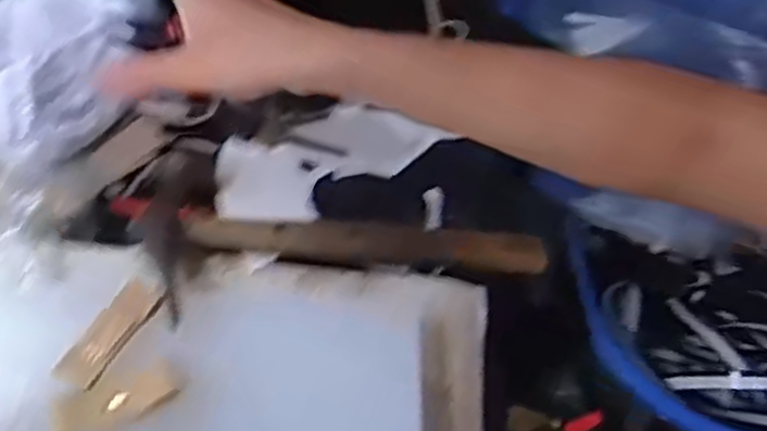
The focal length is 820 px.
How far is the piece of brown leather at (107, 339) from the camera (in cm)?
41.1
